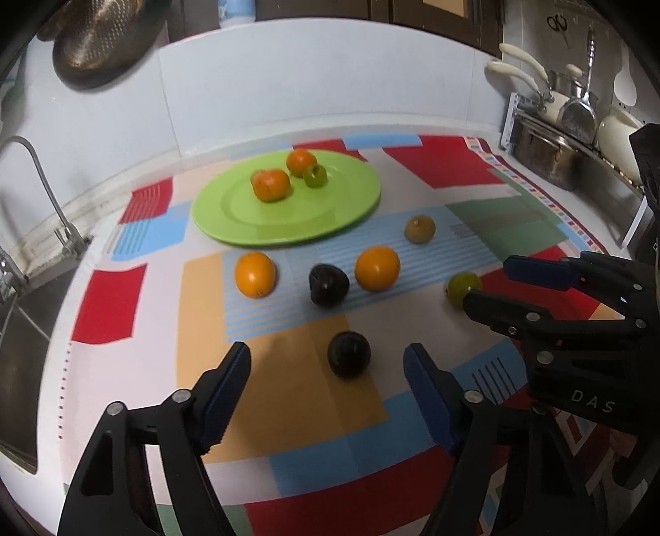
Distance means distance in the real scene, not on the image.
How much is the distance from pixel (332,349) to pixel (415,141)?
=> 0.43 meters
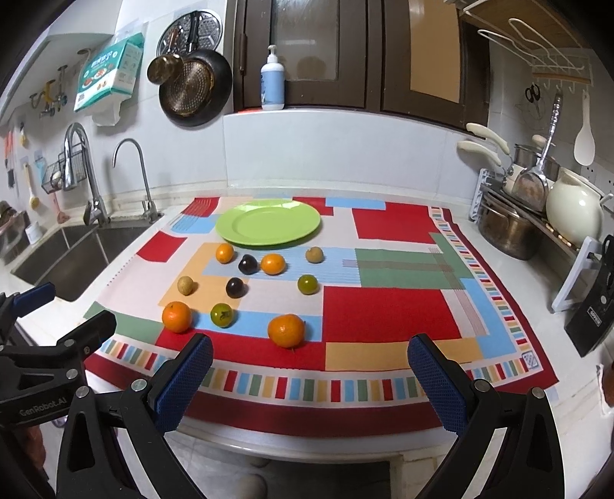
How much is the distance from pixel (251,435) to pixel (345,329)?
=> 0.16 meters
